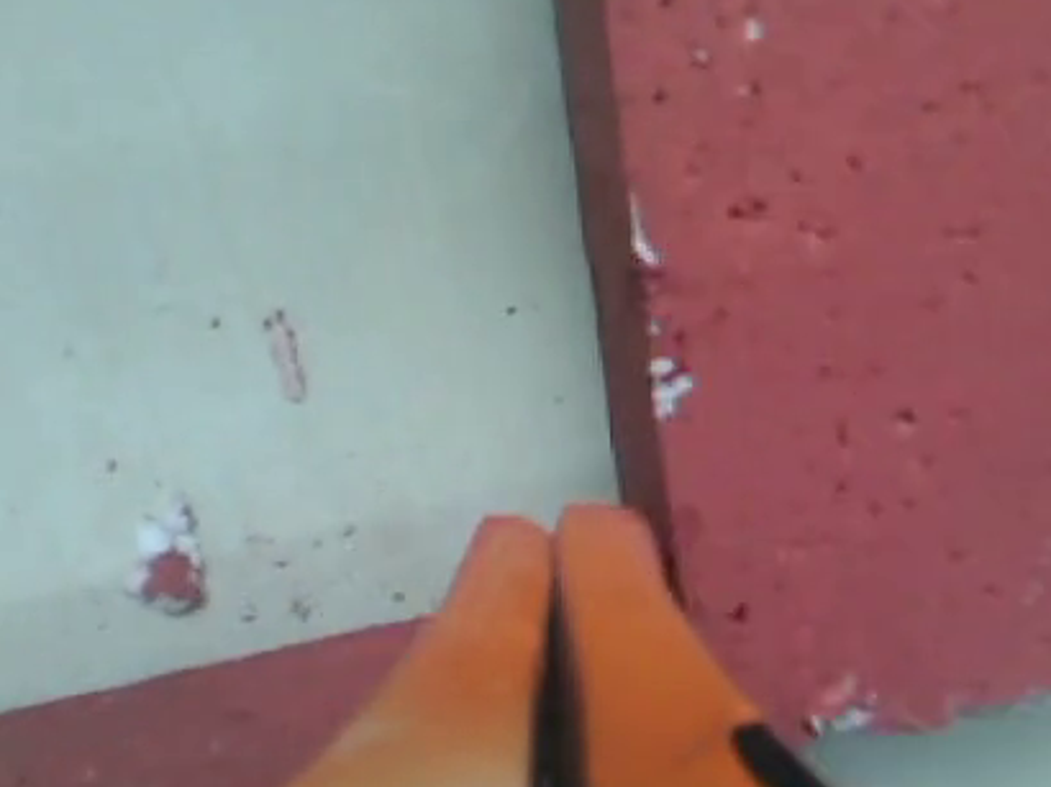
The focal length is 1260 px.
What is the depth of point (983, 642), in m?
0.123
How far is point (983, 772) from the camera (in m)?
0.180
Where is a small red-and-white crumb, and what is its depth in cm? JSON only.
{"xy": [167, 580], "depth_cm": 16.4}
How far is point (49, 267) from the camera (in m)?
0.156
